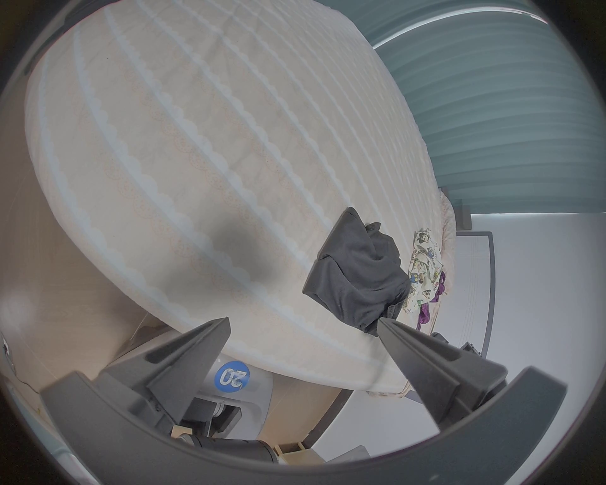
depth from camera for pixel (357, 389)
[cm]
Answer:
about 37.8 centimeters
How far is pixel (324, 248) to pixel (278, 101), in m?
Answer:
about 0.253 meters
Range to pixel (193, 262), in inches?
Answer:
about 6.0 inches
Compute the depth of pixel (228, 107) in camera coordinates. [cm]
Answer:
about 16.7 centimeters
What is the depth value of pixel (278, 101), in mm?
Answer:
about 212 millimeters
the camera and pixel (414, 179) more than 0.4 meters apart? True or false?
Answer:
true
